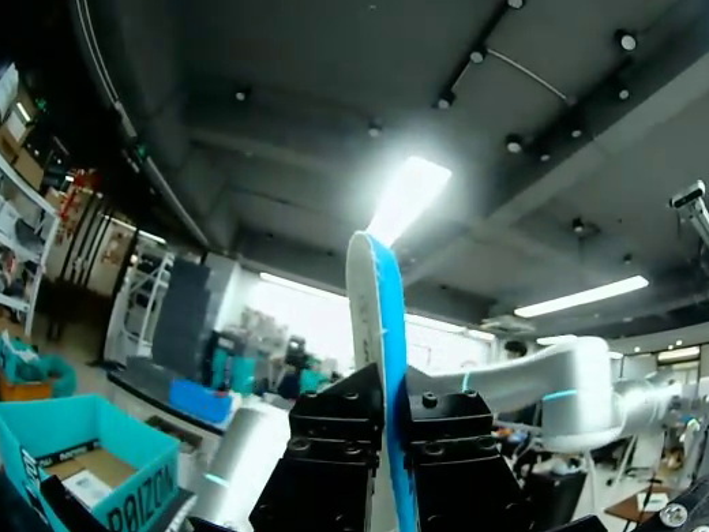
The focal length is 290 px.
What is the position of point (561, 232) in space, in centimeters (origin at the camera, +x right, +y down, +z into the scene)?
(215.5, -35.7, 245.8)

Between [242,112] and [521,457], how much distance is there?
11.848 ft

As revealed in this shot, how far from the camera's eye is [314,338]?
14.385 feet

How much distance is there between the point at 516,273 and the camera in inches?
125.38

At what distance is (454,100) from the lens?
160.6 centimetres

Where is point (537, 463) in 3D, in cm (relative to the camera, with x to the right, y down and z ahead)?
(133.3, 152.6, 147.7)

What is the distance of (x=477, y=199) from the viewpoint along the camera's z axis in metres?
2.422

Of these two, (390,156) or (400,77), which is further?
(390,156)

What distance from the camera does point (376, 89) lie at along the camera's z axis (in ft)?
5.613

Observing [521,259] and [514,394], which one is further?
[521,259]

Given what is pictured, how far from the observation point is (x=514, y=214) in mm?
2077

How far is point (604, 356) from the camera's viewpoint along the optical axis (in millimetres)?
312

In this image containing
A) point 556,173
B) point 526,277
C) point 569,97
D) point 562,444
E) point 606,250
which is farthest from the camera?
point 526,277

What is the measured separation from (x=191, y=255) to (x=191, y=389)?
352.4 cm

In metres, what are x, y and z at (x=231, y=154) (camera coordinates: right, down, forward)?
(-1.322, -1.146, 2.678)

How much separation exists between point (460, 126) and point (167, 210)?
4064 mm

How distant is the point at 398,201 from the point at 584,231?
1.998m

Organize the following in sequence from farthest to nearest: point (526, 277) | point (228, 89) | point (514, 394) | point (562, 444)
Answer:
point (526, 277) → point (228, 89) → point (514, 394) → point (562, 444)

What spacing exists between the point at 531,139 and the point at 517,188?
41.1 centimetres

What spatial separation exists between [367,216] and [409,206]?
0.984 meters

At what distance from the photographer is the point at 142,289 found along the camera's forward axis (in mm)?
2525

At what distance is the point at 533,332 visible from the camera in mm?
4354

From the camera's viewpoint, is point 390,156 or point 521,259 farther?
point 521,259
